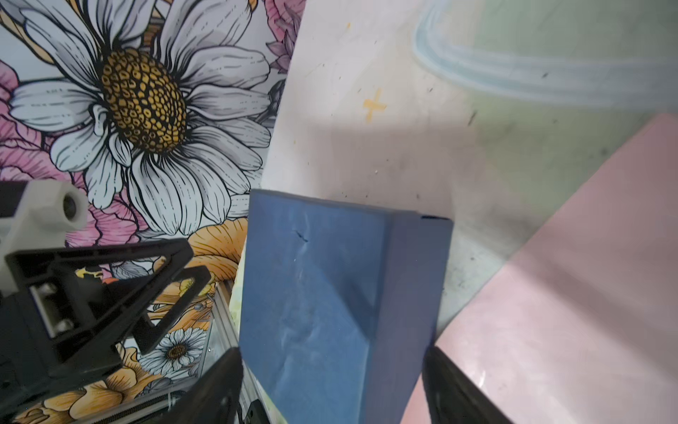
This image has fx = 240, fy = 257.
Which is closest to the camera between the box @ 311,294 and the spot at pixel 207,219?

That's the box @ 311,294.

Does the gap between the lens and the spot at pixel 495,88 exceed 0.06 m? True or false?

true

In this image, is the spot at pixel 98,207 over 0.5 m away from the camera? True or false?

false

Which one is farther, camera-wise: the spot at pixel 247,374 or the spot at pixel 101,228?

It would be the spot at pixel 247,374.

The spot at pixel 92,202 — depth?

The camera is 0.292 m from the spot at pixel 92,202.

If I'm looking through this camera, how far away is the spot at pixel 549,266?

Depth: 0.115 m.

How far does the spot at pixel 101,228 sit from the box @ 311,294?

approx 0.350 m

